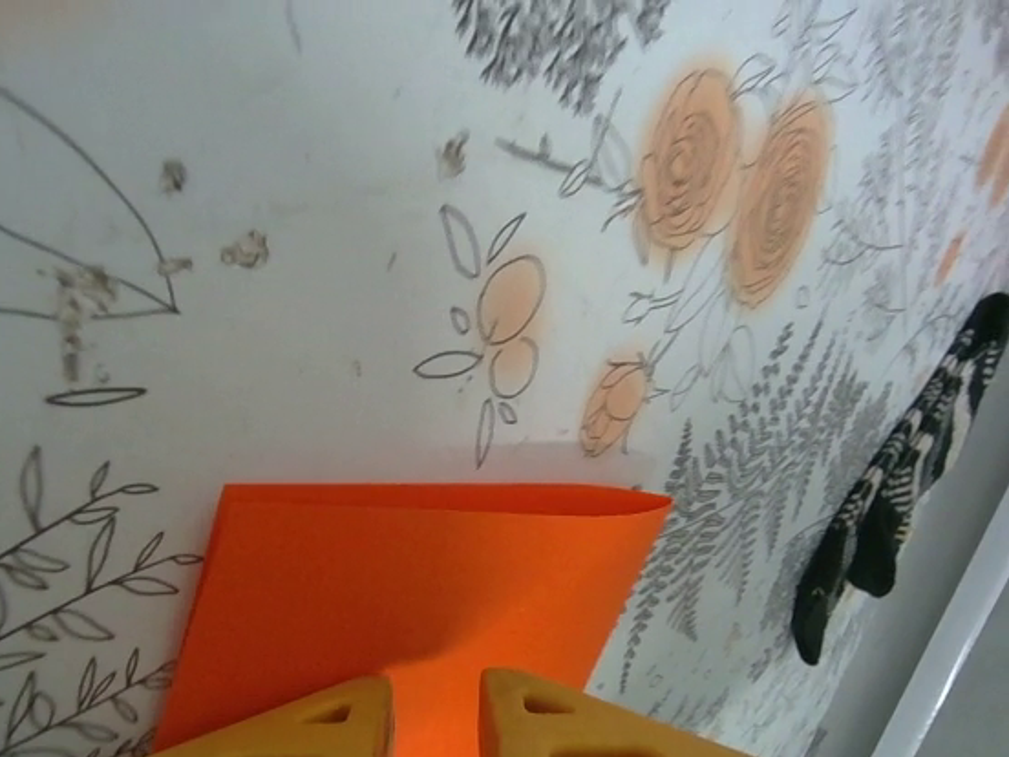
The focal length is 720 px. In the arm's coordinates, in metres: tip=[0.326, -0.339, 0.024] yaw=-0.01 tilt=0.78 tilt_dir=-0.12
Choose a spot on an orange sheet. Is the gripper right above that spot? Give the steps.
Orange sheet: at (426, 586)
Going straight down, the gripper lands at: (403, 680)
Offset right in the picture: about 0.005 m
Offset up in the picture: about 0.014 m
Picture right, in the arm's axes = (cos(yaw), sin(yaw)) = (cos(-0.01), sin(-0.01)) = (1.000, -0.010)
Picture up, in the arm's axes = (-sin(yaw), cos(yaw)) = (0.010, 1.000)
Move = offset right * picture right + offset up * picture up = 0.005 * (1.000, -0.010) + 0.014 * (0.010, 1.000) = (0.005, 0.014) m
New position = tip + move = (0.326, -0.339) + (0.005, 0.014) = (0.331, -0.325) m
Distance to move = sqrt(0.005^2 + 0.014^2) = 0.015 m
Lined up (within 0.02 m)? 0.015 < 0.02, so yes
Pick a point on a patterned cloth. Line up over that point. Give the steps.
Patterned cloth: at (865, 534)
Going straight down, the gripper lands at: (403, 680)
Offset right in the picture: about 0.269 m
Offset up in the picture: about -0.122 m (as if seen from straight overhead; perspective puts the point's pixel above the landing spot)
Picture right, in the arm's axes = (cos(yaw), sin(yaw)) = (cos(-0.01), sin(-0.01)) = (1.000, -0.010)
Picture up, in the arm's axes = (-sin(yaw), cos(yaw)) = (0.010, 1.000)
Move = offset right * picture right + offset up * picture up = 0.269 * (1.000, -0.010) + (-0.122) * (0.010, 1.000) = (0.268, -0.125) m
New position = tip + move = (0.326, -0.339) + (0.268, -0.125) = (0.594, -0.464) m
Distance to move = sqrt(0.268^2 + (-0.125)^2) = 0.296 m
Lined up before the move (within 0.02 m)? 0.296 >= 0.02, so no
